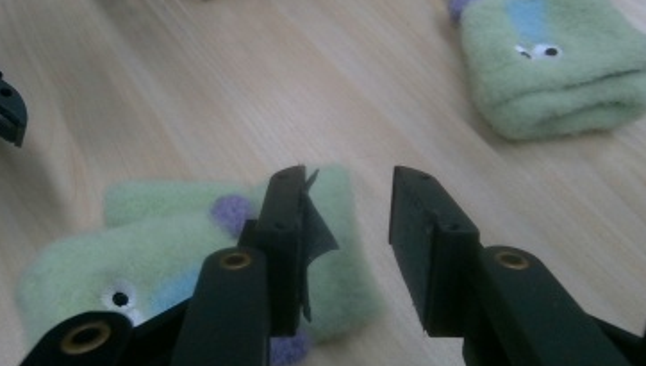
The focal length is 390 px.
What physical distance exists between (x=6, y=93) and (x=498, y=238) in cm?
18.2

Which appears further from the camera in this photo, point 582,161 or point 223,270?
point 582,161

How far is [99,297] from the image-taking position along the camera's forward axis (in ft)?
0.36

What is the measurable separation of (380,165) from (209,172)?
0.231 feet

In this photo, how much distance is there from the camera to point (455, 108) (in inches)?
6.73

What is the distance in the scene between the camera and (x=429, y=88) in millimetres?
175

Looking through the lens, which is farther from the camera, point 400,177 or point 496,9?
point 496,9

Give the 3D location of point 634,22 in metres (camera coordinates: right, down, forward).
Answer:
(0.153, -0.079, 0.191)

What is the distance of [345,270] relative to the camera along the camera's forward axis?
137mm

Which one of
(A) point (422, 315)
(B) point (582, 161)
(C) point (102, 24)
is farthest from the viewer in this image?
(C) point (102, 24)

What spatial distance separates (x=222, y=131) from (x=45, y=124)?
8.1 centimetres

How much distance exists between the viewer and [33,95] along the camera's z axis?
176mm

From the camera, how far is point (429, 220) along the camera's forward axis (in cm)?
7.8

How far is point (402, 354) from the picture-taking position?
0.13 meters

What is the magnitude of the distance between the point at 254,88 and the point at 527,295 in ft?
0.47

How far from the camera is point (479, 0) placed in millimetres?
176

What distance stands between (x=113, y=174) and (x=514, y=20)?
0.18 meters

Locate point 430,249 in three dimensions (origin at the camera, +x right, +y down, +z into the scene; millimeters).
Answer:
(21, 13, 76)

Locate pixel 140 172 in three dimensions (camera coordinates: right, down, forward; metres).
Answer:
(-0.076, -0.004, 0.159)

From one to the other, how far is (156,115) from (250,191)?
6.2 centimetres

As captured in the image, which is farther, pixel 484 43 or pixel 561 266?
pixel 484 43

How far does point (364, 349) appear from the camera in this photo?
0.429ft

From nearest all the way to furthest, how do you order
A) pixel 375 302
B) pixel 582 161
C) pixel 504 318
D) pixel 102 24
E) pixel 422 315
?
pixel 504 318 < pixel 422 315 < pixel 375 302 < pixel 582 161 < pixel 102 24
